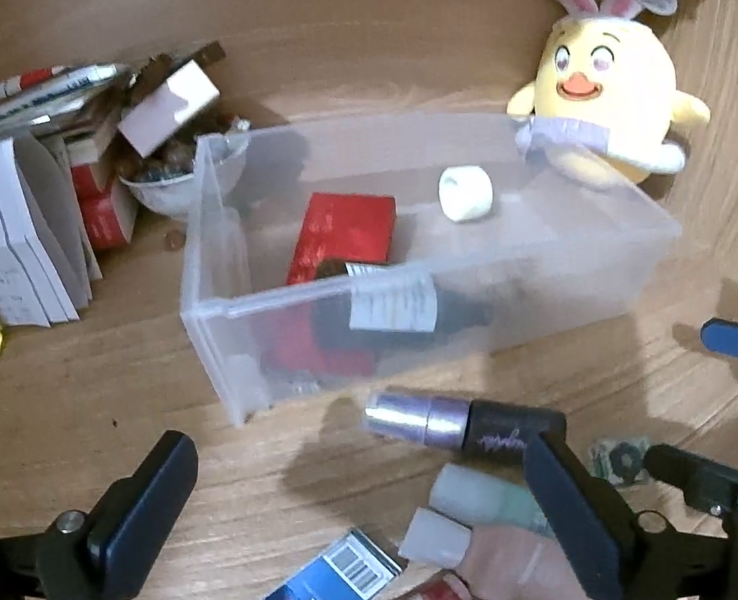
Please report the distance between the lens and the spot at pixel x=174, y=348. 0.217 m
The spot at pixel x=179, y=588 is how far from the camera? 0.126 m
Is the gap between the camera and the spot at pixel x=407, y=169 smaller than 0.15 m? Write 1 for yes and 0 for no. 0
Which one is less deep in the scene, the spot at pixel x=81, y=378 or the spot at pixel x=149, y=11? the spot at pixel x=81, y=378
what depth is the spot at pixel x=323, y=462 at 0.173 m
How far does the spot at pixel x=303, y=384 lie from the point of view of this shot? 0.184 m
